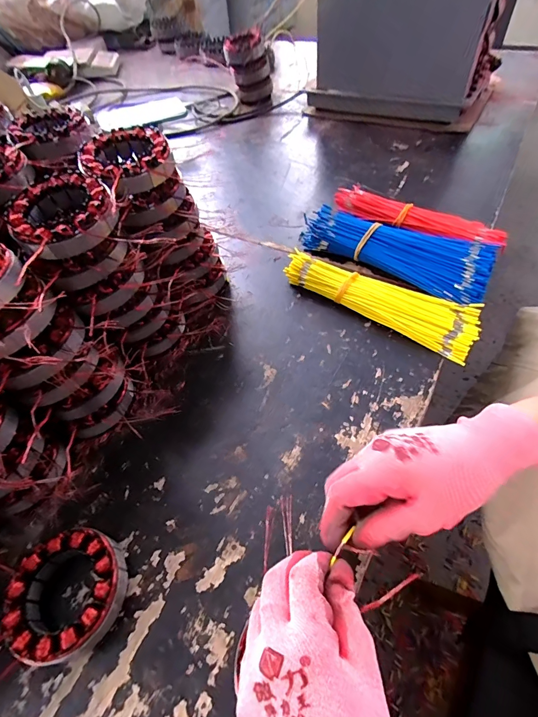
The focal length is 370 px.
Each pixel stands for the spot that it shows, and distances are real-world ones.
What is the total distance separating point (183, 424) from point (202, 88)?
0.974 m

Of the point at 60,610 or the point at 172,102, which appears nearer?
the point at 60,610

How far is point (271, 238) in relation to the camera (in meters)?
0.558

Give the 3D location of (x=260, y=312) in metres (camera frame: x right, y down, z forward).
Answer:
(-0.012, -0.059, 0.476)

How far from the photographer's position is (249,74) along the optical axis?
84.1cm

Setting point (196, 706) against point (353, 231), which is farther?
point (353, 231)

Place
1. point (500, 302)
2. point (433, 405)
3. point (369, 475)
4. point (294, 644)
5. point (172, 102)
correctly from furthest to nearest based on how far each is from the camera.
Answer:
point (500, 302) > point (433, 405) > point (172, 102) > point (369, 475) > point (294, 644)

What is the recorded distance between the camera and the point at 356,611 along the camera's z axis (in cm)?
22.9

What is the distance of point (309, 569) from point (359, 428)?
0.159 meters

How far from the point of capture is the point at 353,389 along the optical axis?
0.390 meters

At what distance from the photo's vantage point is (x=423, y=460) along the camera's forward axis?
0.245 m

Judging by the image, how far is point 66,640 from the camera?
262 mm

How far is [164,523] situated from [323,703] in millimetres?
192

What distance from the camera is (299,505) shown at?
32.4 cm

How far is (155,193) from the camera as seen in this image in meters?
0.367

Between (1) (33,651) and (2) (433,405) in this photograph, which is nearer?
(1) (33,651)

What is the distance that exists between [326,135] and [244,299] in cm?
48.5

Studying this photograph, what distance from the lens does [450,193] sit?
58.2 cm

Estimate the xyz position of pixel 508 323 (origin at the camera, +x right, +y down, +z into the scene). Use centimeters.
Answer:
(71.9, -10.4, 110.6)

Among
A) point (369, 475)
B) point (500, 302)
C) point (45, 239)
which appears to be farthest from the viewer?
point (500, 302)

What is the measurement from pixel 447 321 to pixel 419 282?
0.245 feet

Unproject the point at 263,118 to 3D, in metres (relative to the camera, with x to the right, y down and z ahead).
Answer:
(-0.013, -0.541, 0.832)

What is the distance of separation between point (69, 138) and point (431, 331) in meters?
0.450
